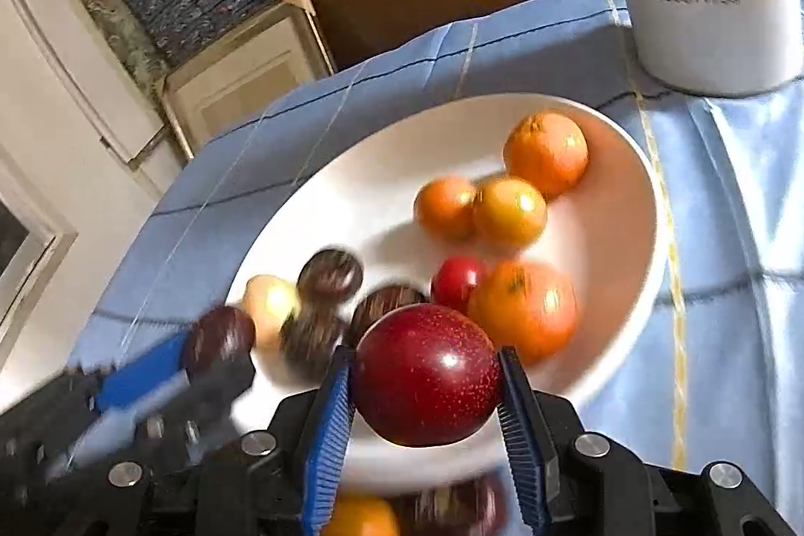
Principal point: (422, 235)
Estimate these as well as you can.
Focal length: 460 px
Estimate where the glossy red plum is relative to the camera in 3D, returning x, y, z in inches with axes x forward, y right, z down. 4.0, 0.0, 1.2
